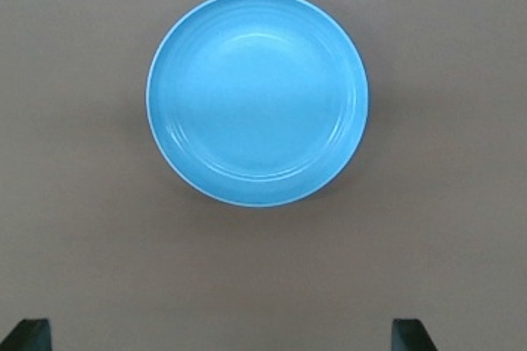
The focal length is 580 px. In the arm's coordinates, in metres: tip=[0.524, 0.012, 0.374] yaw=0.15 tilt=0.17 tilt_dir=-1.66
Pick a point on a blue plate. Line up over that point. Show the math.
Blue plate: pixel (256, 92)
Where the gripper would land: (264, 77)
Gap right in the image ~ -0.007 m
Gap up in the image ~ -0.013 m
Image right, in the arm's axes = (cos(yaw), sin(yaw)) = (cos(0.15), sin(0.15)) = (0.989, 0.149)
Image up, in the arm's axes = (-sin(yaw), cos(yaw)) = (-0.149, 0.989)
Move = gap right * image right + gap up * image up = -0.007 * (0.989, 0.149) + (-0.013) * (-0.149, 0.989) = (-0.005, -0.014) m
New position = tip + move = (0.524, 0.012) + (-0.005, -0.014) = (0.519, -0.002) m
Distance to move = sqrt((-0.005)**2 + (-0.014)**2) = 0.015 m
Lined up already (within 0.02 m)? 0.015 < 0.02, so yes
